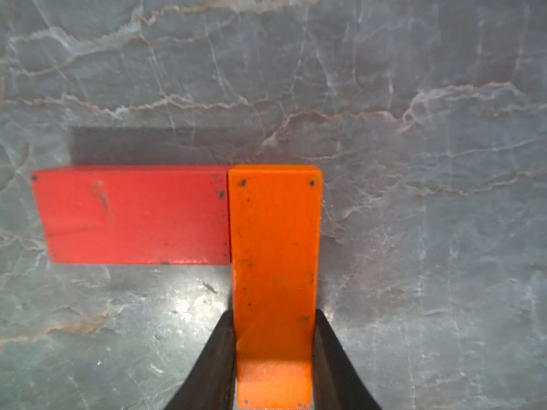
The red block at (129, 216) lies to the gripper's left.
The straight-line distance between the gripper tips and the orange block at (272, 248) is 4.2 centimeters.
